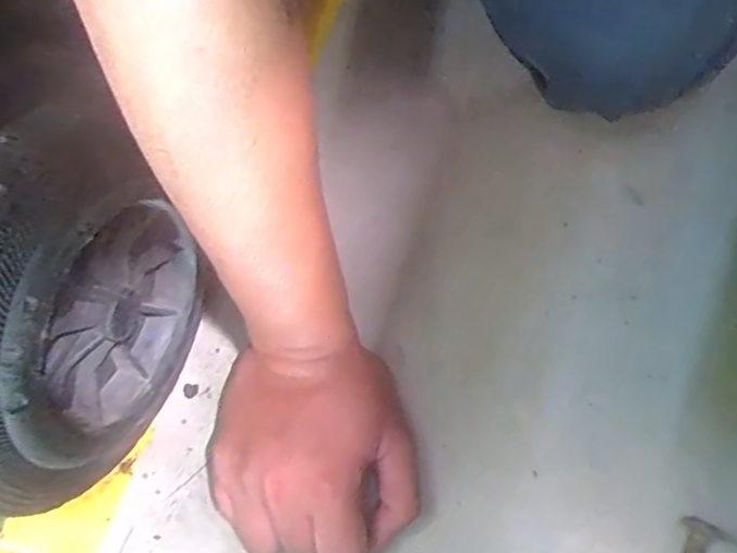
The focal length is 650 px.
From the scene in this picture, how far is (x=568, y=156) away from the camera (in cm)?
42.4

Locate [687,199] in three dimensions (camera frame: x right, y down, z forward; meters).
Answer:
(0.212, -0.051, 0.413)

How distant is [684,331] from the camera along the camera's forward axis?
1.242 feet

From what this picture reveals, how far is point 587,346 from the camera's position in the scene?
38.3 cm

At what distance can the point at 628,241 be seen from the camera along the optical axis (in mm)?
406

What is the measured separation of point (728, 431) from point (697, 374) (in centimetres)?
3.4

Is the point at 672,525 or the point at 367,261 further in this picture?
the point at 367,261

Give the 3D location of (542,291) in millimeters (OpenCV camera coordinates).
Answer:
(109, 9, 397)

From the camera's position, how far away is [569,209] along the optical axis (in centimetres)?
41.4

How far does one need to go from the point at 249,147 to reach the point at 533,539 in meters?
0.251

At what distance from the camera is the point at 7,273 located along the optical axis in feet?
0.782

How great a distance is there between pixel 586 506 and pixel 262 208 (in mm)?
236

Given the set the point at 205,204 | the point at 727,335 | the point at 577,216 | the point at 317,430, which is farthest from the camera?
the point at 577,216

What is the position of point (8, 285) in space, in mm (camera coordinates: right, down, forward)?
(-125, 3, 239)

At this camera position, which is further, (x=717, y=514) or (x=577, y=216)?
(x=577, y=216)

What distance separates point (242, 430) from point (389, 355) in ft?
0.298

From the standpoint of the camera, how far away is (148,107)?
236 millimetres

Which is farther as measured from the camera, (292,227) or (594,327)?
(594,327)

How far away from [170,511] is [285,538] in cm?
7.3

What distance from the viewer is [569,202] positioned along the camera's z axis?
416 millimetres

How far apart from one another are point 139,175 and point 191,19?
100mm

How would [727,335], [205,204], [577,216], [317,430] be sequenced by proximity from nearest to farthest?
[205,204] → [317,430] → [727,335] → [577,216]

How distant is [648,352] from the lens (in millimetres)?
377
